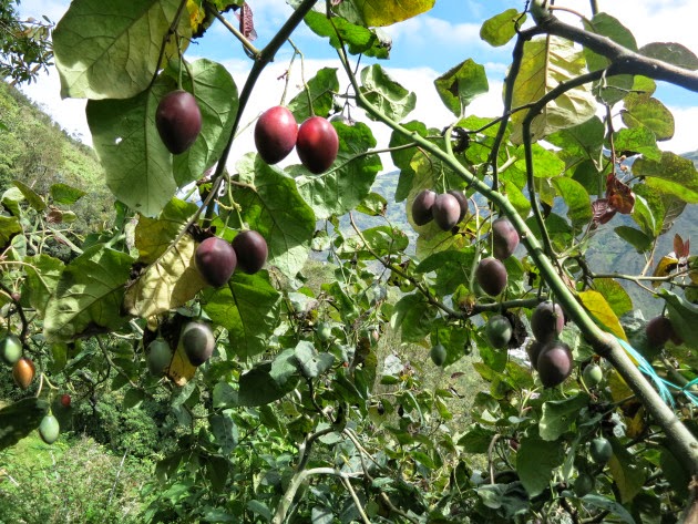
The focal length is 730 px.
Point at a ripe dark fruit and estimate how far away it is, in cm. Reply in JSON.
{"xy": [178, 121], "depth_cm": 68.7}
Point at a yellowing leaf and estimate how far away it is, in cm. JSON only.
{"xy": [546, 78], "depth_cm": 93.8}
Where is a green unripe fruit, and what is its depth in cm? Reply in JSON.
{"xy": [197, 342], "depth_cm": 84.0}
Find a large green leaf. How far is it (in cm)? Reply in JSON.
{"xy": [145, 145], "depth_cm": 76.0}
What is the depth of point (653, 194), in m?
1.17
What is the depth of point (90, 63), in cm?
68.2
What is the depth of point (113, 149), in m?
0.75
